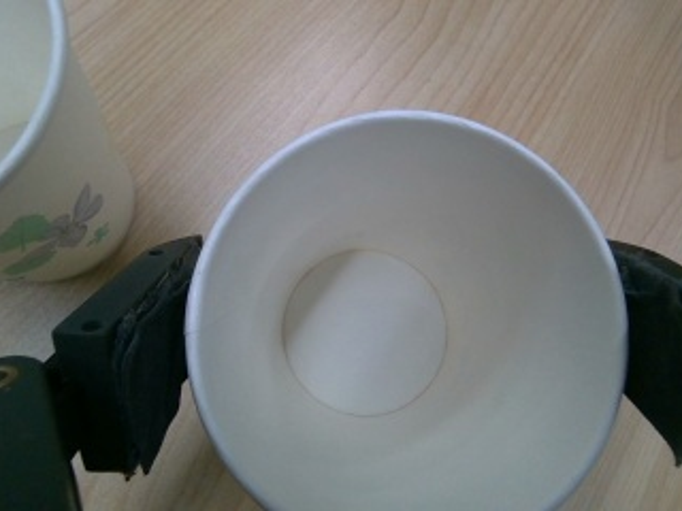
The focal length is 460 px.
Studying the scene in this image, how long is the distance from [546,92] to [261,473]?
0.181 m

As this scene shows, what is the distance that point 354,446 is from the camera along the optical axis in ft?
0.335

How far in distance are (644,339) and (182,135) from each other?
14.6 cm

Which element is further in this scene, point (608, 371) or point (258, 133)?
point (258, 133)

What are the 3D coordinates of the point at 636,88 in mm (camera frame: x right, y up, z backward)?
(126, 72, -195)

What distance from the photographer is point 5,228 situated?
86 millimetres

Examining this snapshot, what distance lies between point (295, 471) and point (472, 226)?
0.204 feet

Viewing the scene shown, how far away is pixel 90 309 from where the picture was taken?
0.068 metres

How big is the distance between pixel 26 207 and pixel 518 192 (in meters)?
0.093

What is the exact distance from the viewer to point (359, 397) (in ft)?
0.431

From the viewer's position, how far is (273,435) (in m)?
0.087

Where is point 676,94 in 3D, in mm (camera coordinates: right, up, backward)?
(146, 70, -198)

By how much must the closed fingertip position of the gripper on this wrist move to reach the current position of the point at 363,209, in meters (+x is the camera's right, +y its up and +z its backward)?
(-0.005, 0.013, -0.002)

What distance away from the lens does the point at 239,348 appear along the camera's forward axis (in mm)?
93

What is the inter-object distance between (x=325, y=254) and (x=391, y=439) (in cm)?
5.5

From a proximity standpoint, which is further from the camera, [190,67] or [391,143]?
[190,67]

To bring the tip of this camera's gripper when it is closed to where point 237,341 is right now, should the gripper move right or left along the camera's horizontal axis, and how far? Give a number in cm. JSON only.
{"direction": "left", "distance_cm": 3.1}

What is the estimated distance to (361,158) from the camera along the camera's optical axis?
0.308 feet

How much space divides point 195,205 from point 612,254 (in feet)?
0.406

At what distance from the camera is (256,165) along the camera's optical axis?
6.39 inches

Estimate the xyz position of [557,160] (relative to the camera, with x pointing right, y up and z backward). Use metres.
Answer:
(0.085, 0.037, -0.181)

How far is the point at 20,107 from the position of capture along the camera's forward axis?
0.144 meters

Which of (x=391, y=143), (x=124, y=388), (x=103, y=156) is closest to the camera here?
(x=124, y=388)

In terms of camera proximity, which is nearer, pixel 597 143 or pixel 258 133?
pixel 258 133

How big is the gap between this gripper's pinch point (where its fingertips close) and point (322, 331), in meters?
0.036

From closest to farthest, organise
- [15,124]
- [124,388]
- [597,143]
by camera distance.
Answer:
[124,388] < [15,124] < [597,143]

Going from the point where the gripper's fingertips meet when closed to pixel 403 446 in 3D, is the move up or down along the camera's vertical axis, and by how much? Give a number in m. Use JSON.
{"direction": "down", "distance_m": 0.040}
